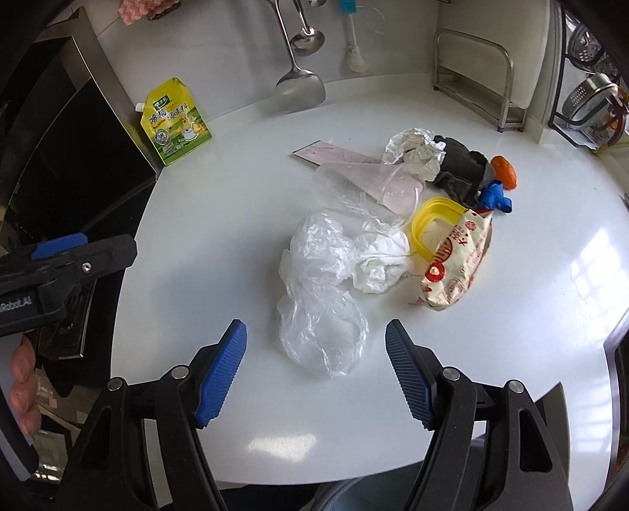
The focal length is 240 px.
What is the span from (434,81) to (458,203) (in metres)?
0.428

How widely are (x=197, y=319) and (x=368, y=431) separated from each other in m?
0.192

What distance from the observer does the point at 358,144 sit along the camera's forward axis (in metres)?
0.317

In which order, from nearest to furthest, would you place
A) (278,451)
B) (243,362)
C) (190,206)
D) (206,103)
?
(278,451), (243,362), (190,206), (206,103)

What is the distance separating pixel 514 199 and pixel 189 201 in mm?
464

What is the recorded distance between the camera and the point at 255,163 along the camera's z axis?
0.344 m

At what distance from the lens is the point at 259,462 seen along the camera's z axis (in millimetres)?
146

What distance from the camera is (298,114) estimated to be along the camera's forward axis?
414 millimetres

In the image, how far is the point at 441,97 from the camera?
0.381m

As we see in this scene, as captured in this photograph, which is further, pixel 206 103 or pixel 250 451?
pixel 206 103

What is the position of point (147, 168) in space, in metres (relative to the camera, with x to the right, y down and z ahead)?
(-0.365, -0.216, 0.400)

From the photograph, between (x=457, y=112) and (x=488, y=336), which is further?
(x=457, y=112)

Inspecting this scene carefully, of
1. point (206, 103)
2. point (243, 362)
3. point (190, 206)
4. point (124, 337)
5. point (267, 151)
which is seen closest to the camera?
point (243, 362)

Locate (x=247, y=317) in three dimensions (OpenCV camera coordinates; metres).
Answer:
(-0.063, 0.046, 0.215)

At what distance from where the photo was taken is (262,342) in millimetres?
200

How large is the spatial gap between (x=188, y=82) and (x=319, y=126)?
30.2cm

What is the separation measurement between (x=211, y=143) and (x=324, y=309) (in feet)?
1.496

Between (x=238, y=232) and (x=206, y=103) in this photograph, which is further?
(x=206, y=103)

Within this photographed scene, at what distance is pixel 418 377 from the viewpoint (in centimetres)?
7.3

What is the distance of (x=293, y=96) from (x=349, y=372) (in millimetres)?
461

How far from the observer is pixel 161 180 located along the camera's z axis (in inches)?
16.30

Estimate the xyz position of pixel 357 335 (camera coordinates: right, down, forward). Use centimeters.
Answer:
(3.1, 4.9, 16.8)

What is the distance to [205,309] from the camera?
22.9 cm
